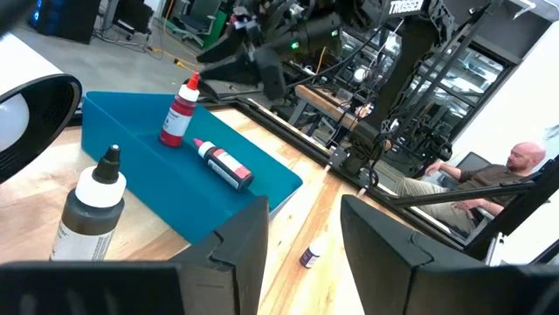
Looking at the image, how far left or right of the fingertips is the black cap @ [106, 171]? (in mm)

With respect to the gripper tips, the lateral displacement of the black cap @ [106, 171] is 121 mm left.

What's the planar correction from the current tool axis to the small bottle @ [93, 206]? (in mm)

The in-plane displacement from the gripper axis to the small bottle @ [93, 206] amounts to 130 mm left and 33 mm down.

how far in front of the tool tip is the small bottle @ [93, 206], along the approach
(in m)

The remaining forward travel before the fingers are even with the small bottle @ [93, 206] is 0.061 m.

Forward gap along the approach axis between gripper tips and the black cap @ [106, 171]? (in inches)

Moving straight along its axis, the tool tip reaches the level of the black cap @ [106, 171] after 2.6 in.

